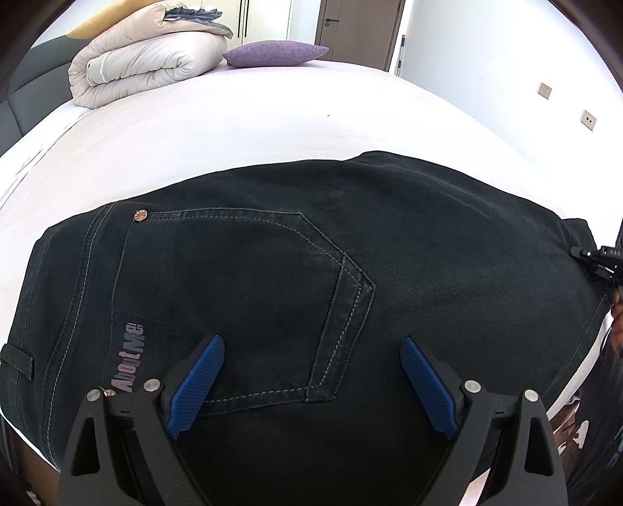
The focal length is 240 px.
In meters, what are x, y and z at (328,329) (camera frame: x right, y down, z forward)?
(0.008, 0.031, 0.121)

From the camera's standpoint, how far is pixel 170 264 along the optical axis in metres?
0.128

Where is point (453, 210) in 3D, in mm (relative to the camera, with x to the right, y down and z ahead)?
(122, -51, 178)

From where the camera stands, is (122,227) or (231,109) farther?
(231,109)

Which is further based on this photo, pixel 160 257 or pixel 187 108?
pixel 187 108

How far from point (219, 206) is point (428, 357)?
157mm

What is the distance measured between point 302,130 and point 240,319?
289 millimetres

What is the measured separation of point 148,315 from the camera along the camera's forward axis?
0.110 m

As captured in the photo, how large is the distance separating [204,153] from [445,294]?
28.8cm

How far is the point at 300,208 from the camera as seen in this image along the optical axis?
0.163 meters

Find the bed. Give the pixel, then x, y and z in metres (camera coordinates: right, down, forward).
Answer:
(234, 129), at (-0.114, -0.204, 0.289)

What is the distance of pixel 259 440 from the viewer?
0.089 meters

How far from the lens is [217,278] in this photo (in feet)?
0.420

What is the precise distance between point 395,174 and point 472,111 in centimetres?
195.7

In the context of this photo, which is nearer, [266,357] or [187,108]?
[266,357]

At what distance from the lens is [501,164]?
14.05 inches

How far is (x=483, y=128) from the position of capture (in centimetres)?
51.1

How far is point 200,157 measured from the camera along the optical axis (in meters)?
0.237
